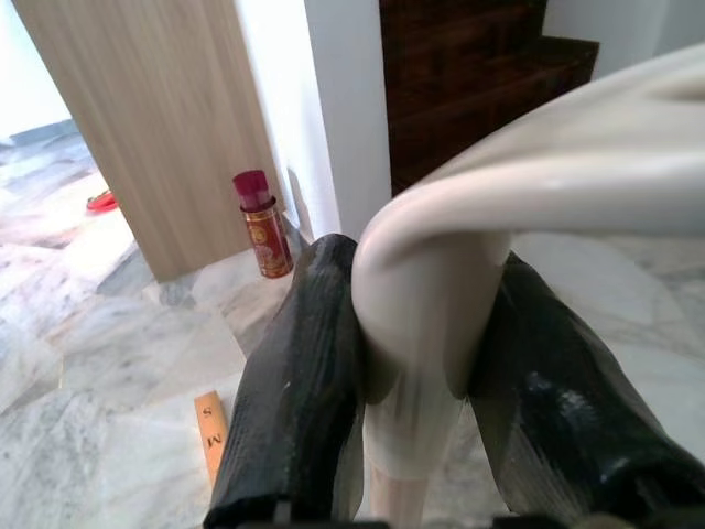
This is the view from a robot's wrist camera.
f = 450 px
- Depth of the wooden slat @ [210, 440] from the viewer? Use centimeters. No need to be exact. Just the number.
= 89
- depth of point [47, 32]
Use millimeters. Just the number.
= 982
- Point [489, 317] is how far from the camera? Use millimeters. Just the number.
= 70
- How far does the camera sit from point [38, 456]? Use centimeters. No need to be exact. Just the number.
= 96
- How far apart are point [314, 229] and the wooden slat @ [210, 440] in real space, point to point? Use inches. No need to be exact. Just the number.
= 24
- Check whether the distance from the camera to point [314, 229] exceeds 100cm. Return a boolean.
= true
